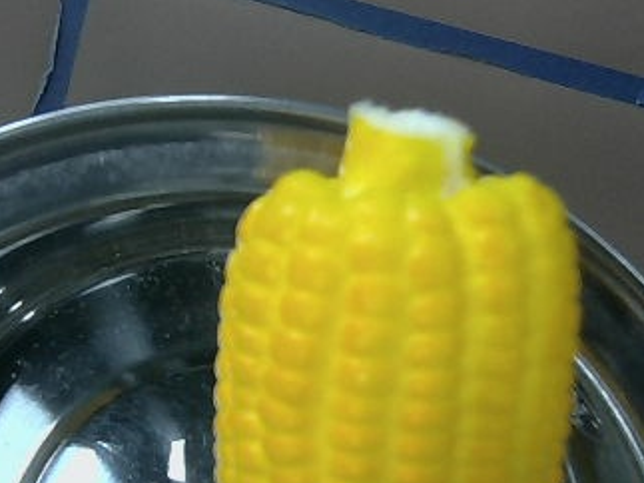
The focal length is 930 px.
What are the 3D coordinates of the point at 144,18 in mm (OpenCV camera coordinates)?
(-59, -73, 313)

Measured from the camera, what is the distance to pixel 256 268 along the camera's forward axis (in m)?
0.14

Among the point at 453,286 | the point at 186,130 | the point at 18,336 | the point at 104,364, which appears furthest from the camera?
the point at 104,364

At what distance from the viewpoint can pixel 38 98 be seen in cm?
30.9

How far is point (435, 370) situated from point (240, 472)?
3.6cm

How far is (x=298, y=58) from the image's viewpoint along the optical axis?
0.32m

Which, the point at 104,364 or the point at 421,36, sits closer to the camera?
the point at 104,364

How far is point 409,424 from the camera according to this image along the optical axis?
0.440ft

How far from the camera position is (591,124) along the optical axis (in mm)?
320

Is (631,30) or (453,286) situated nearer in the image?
(453,286)

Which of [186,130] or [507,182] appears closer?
[507,182]

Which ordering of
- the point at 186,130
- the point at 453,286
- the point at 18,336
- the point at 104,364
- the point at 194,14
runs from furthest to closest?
the point at 194,14 > the point at 104,364 > the point at 18,336 > the point at 186,130 > the point at 453,286

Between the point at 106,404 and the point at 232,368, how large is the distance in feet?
0.47

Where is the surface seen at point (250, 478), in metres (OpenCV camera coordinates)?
(-0.011, 0.037, 0.143)

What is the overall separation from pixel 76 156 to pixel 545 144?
7.38 inches

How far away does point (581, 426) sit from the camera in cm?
21.2

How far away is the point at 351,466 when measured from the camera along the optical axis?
13.5 cm

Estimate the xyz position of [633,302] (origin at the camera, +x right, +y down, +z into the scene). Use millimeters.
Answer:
(60, 12, 180)

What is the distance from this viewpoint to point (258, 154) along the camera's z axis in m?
0.18

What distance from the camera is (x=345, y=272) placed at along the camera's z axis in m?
0.13

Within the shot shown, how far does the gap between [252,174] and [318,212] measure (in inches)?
1.97
